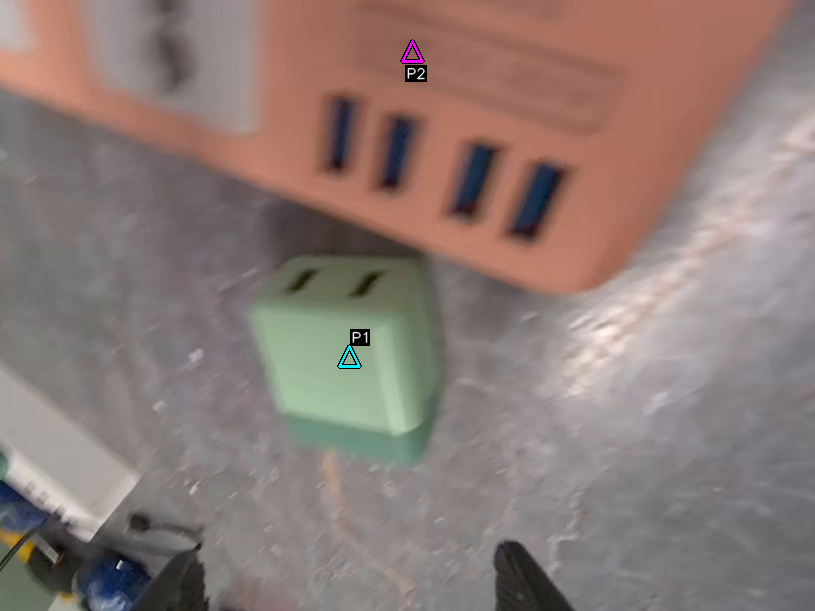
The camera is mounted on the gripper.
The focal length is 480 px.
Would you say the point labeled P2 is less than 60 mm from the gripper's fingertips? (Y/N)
N.
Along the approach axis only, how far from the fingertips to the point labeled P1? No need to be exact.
Roughly 36 mm.
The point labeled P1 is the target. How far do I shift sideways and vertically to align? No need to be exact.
That's 0 mm to the right and 29 mm up.
